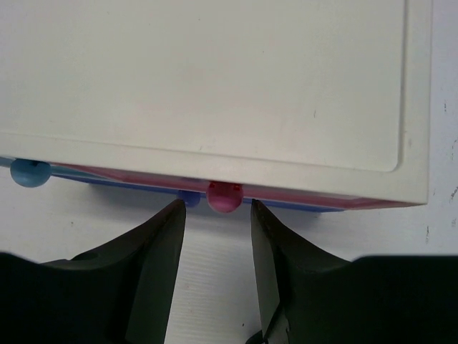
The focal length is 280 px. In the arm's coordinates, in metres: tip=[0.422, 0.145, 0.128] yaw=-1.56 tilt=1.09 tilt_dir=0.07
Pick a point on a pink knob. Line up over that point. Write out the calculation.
Pink knob: at (224, 196)
Spot straight below the gripper: (217, 207)
Error right in the image ≈ 0.005 m
Error up in the image ≈ 0.005 m
Image right, in the arm's axes = (cos(yaw), sin(yaw)) = (cos(-1.56), sin(-1.56)) = (0.011, -1.000)
Image up, in the arm's axes = (-sin(yaw), cos(yaw)) = (1.000, 0.011)
Move = error right * image right + error up * image up = 0.005 * (0.011, -1.000) + 0.005 * (1.000, 0.011) = (0.005, -0.005) m
New position = tip + move = (0.422, 0.145) + (0.005, -0.005) = (0.427, 0.140) m
Distance to move = sqrt(0.005^2 + (-0.005)^2) = 0.007 m
Lined up to begin with (within 0.02 m)? 0.007 < 0.02, so yes
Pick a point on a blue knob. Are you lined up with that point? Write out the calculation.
Blue knob: at (30, 172)
Spot straight below the gripper: (217, 207)
Error right in the image ≈ -0.102 m
Error up in the image ≈ 0.017 m
Image right, in the arm's axes = (cos(yaw), sin(yaw)) = (cos(-1.56), sin(-1.56)) = (0.011, -1.000)
Image up, in the arm's axes = (-sin(yaw), cos(yaw)) = (1.000, 0.011)
Move = error right * image right + error up * image up = -0.102 * (0.011, -1.000) + 0.017 * (1.000, 0.011) = (0.016, 0.102) m
New position = tip + move = (0.422, 0.145) + (0.016, 0.102) = (0.438, 0.247) m
Distance to move = sqrt(0.016^2 + 0.102^2) = 0.103 m
Lined up (within 0.02 m)? 0.103 >= 0.02, so no
